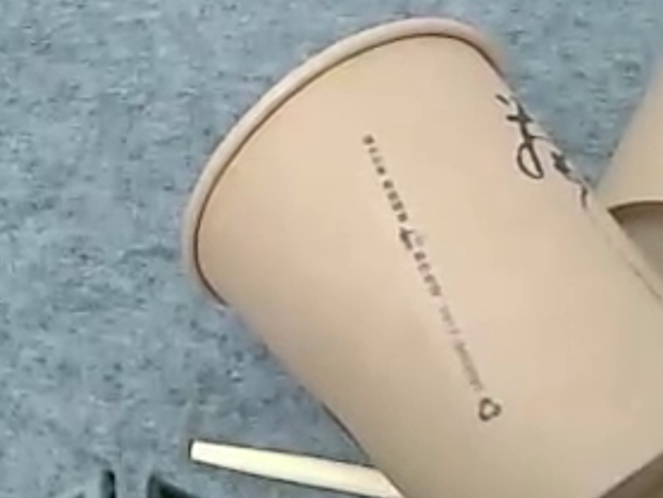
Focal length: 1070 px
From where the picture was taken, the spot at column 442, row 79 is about 0.189 meters away.
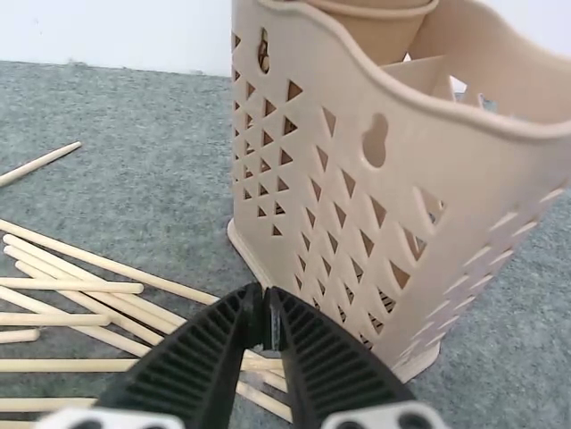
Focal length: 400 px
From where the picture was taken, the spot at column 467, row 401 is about 0.203 meters away.
